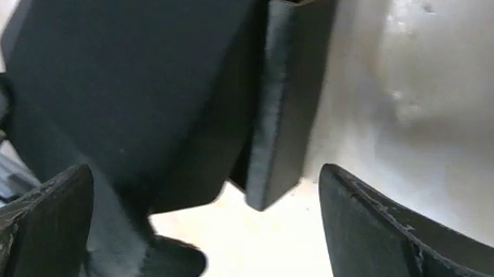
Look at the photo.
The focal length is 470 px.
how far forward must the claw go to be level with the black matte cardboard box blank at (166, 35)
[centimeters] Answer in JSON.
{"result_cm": 3.6}

